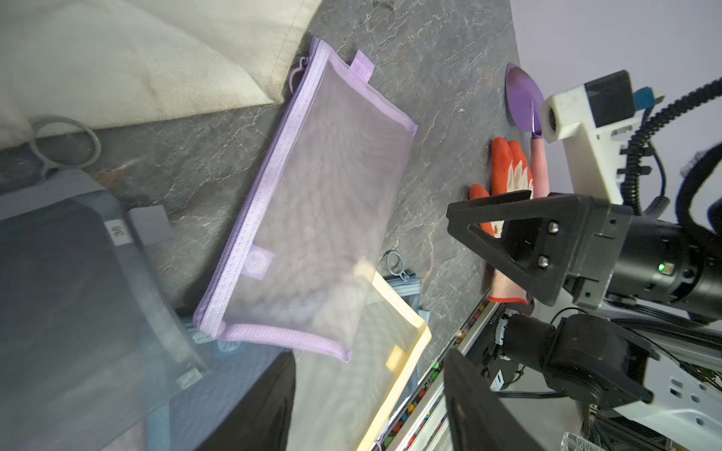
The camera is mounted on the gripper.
By my estimate, the bag near 287,293 is 198 mm from the camera.
Taking its longest dimension, the bag near 287,293 measures about 216 mm.
